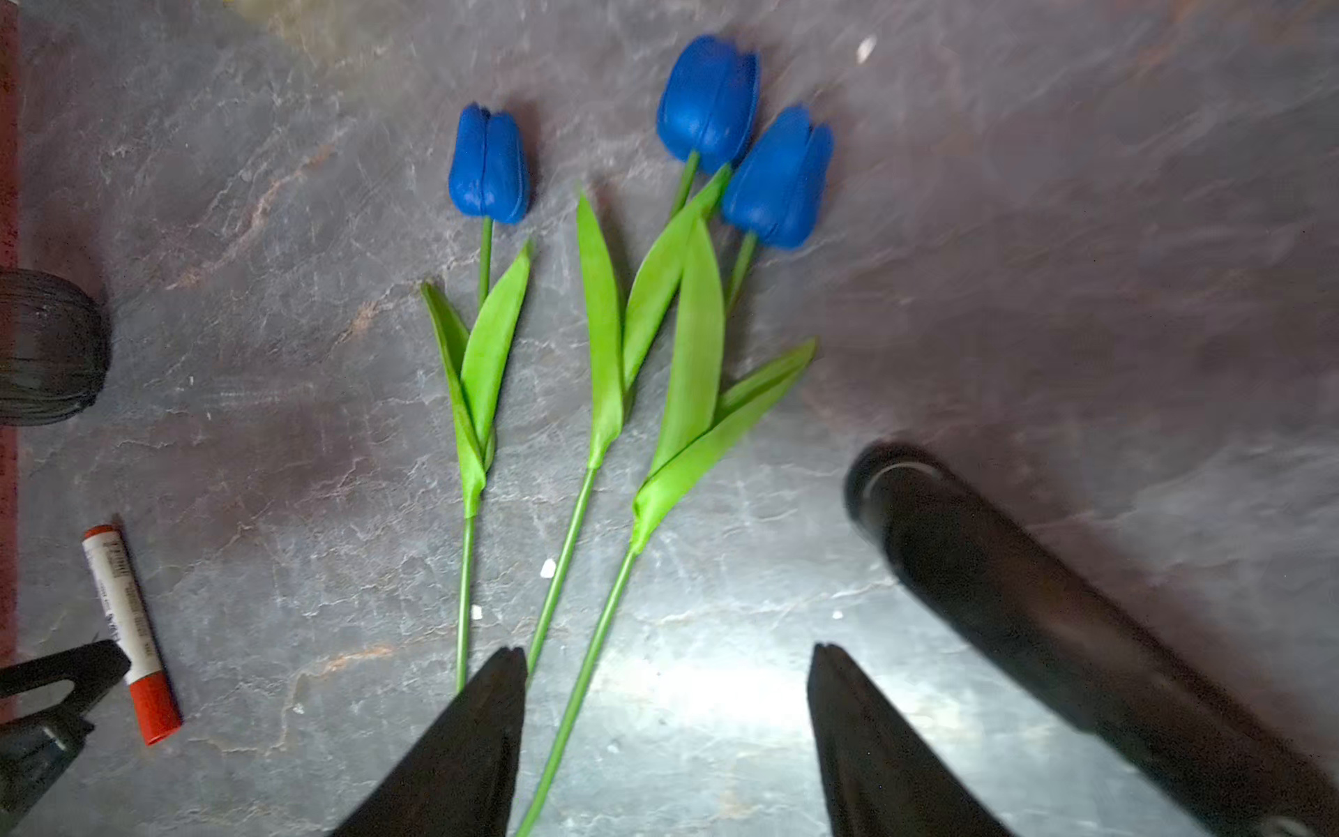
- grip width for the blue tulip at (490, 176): 1.2 in
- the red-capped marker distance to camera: 12.7 in
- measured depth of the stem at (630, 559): 7.8 in
